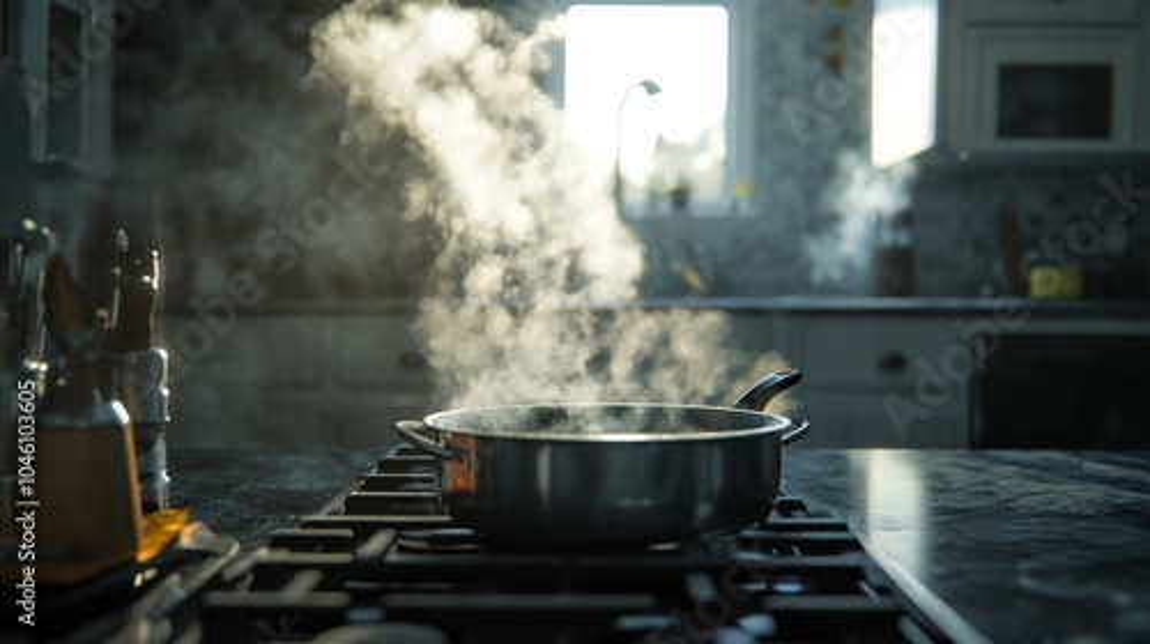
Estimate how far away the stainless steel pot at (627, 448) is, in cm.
63.9
